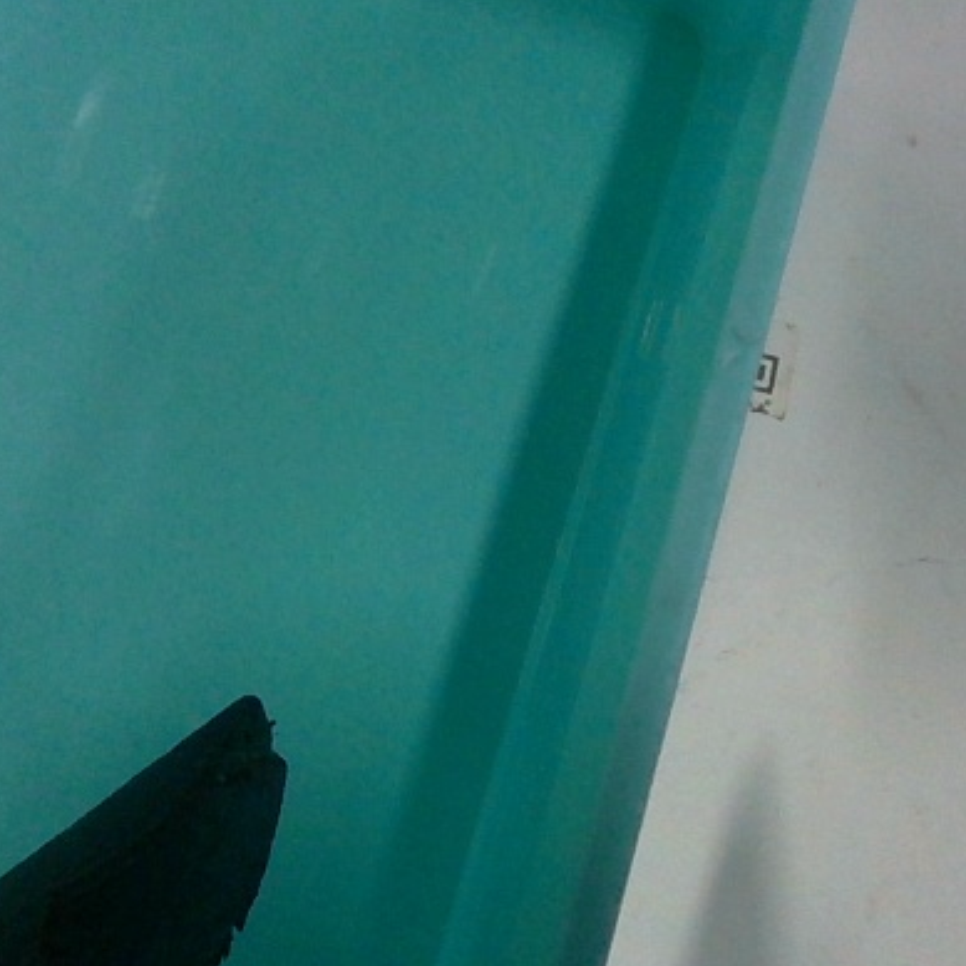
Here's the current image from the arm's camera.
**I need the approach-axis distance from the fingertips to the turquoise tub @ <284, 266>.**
Around 3.7 in

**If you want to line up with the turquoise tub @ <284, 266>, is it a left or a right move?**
Left

